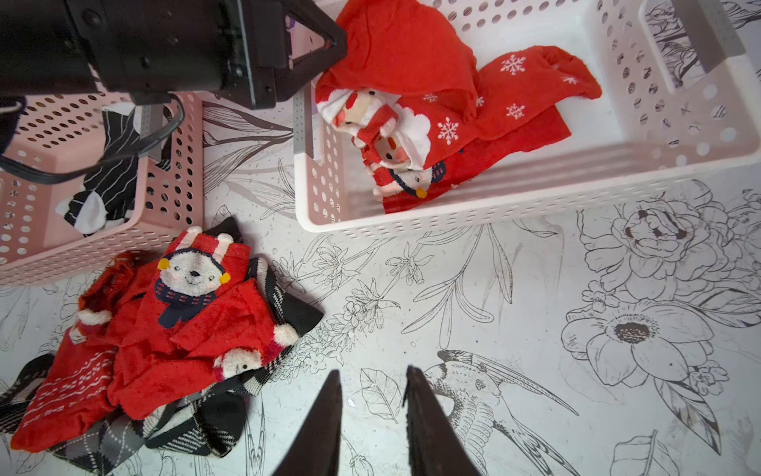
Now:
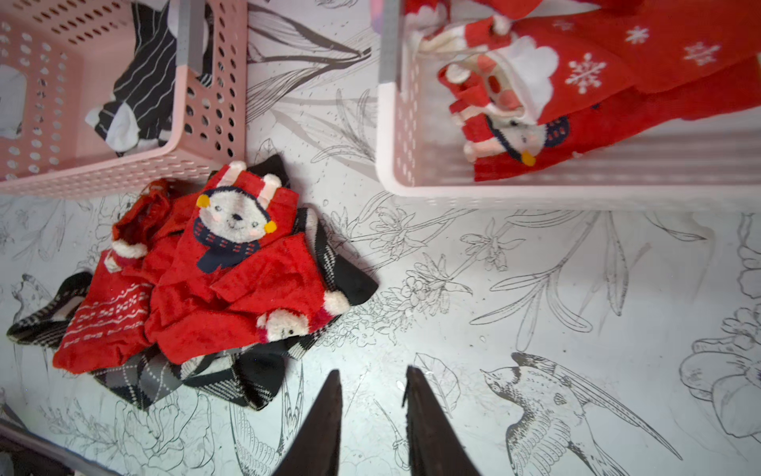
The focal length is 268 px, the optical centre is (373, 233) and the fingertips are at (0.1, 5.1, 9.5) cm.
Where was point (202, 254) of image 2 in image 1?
[162, 311]
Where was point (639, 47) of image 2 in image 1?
[480, 109]
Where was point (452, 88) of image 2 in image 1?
[361, 150]
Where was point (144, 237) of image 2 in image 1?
[109, 304]
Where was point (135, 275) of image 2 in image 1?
[99, 343]
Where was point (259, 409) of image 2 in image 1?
[222, 456]
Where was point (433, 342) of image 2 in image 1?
[373, 356]
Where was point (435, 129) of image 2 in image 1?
[356, 180]
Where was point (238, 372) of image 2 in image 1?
[200, 421]
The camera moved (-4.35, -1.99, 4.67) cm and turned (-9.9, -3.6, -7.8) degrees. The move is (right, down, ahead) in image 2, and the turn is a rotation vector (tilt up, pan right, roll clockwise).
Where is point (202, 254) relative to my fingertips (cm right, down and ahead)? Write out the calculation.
Same point in image 1: (162, 311)
Lens distortion: small, but non-square pixels can throw off triangulation
Depth ≈ 22.3 cm
Right of the camera = (x - centre x) × depth / focal length = (202 - 373) × 22.3 / 268 = -14.2 cm
Down from the camera = (y - centre y) × depth / focal length = (254 - 233) × 22.3 / 268 = 1.7 cm
From the fingertips = (right, down, depth) - fingertips = (-14.2, 1.7, 22.3) - (0.1, 5.1, 9.5) = (-14.3, -3.4, 12.8) cm
Is that point where the fingertips would close? no
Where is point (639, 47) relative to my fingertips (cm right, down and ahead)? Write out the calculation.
Same point in image 1: (480, 109)
Lens distortion: small
Without the rotation = (480, 109) rotated by (9.9, 3.6, 7.8) degrees = (534, 62)
Shift in x = 534 - 639 = -105 px
Pixels from centre = 534 - 373 = 161 px
Depth = (focal length × move right - pixels from centre × move ahead) / shift = (268 × (-4.35) - 161 × 4.67) / (-105) = (-1165.8 - 751.87) / (-105) = -1917.67 / (-105) = 18.3 cm
Right of the camera ≈ 18.3 cm
Down from the camera ≈ -11.9 cm
From the fingertips = (right, down, depth) - fingertips = (18.3, -11.9, 18.3) - (0.1, 5.1, 9.5) = (18.2, -17.0, 8.8) cm
Is that point where the fingertips would close? no
